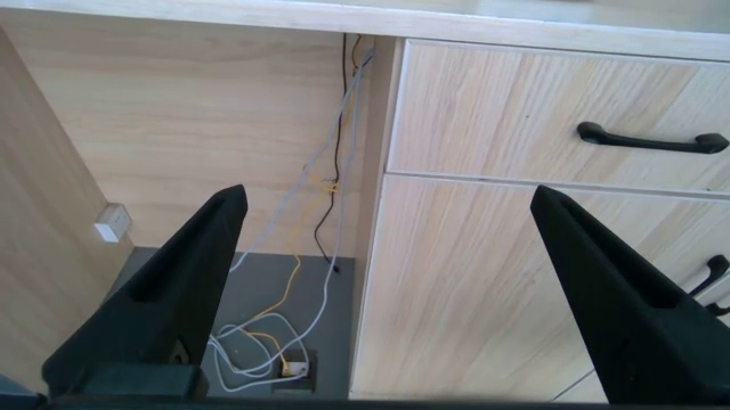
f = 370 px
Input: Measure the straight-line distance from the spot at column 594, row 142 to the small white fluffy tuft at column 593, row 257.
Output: There isn't a small white fluffy tuft in this view.
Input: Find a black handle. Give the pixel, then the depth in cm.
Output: column 650, row 139, 33.5 cm
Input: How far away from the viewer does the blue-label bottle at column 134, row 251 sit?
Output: No blue-label bottle in view, so I can't say.
